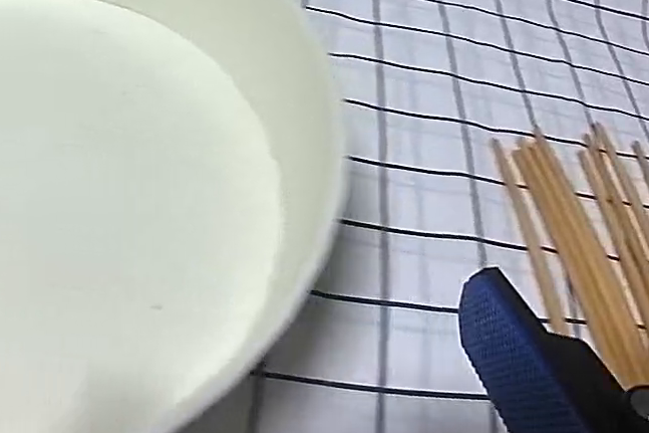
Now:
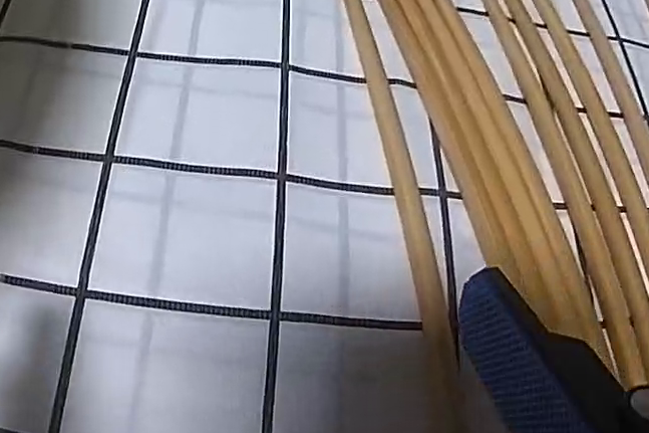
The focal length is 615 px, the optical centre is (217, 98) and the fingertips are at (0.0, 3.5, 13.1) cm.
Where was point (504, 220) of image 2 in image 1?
[610, 337]
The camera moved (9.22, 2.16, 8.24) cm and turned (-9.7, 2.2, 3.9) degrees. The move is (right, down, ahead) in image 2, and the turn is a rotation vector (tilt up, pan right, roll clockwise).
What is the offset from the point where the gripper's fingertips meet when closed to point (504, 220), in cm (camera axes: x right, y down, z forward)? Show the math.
In image 1: (610, 337)
Lens distortion: too large to triangulate
Estimated depth ≈ 15.6 cm
Right of the camera ≈ 8.0 cm
Down from the camera ≈ 3.4 cm
Offset = (right, down, depth) - fingertips = (8.0, 3.4, 15.6) - (0.0, 3.5, 13.1) = (8.0, -0.1, 2.5) cm
Would closing now pinch that exact spot? no
